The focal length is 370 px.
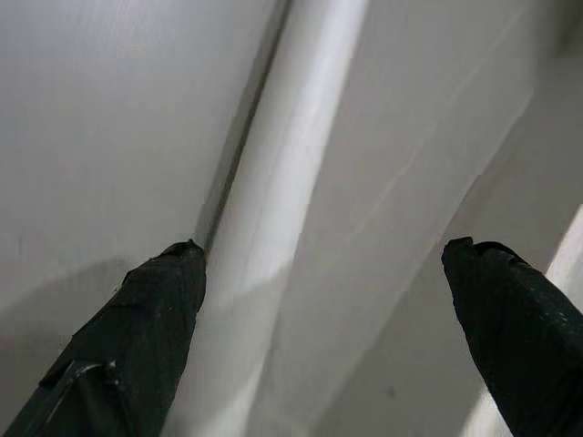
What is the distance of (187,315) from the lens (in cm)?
9.1

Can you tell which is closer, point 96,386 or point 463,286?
point 96,386

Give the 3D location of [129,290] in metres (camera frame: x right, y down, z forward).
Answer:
(-0.033, 0.015, 0.074)

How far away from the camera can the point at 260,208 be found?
5.30 inches

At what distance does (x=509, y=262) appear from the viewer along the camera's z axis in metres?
0.08

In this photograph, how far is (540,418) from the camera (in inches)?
2.65

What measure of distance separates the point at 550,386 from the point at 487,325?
19mm

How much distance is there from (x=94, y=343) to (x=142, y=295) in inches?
0.51

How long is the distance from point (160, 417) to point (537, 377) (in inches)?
2.93

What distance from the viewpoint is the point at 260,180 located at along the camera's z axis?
0.14 m

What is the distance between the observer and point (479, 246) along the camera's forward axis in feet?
0.30

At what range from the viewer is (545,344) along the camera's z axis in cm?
6.6

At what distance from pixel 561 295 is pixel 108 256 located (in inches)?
5.14

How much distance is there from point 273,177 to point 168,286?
68mm

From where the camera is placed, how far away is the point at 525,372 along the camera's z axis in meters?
0.07

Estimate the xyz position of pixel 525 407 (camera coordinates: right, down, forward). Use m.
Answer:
(0.045, 0.037, 0.071)

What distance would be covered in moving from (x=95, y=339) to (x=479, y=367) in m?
0.08

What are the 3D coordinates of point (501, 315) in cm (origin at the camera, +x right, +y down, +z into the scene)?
(4.6, 2.2, 8.0)

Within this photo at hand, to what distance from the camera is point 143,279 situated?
0.08 meters
